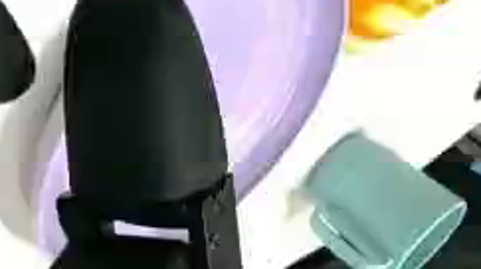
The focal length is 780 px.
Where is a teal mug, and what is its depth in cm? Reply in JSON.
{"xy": [383, 212], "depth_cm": 54.7}
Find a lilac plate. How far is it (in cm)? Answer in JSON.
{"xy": [252, 56], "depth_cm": 39.5}
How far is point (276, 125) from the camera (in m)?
0.441
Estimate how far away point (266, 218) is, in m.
0.575
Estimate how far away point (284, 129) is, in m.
0.442
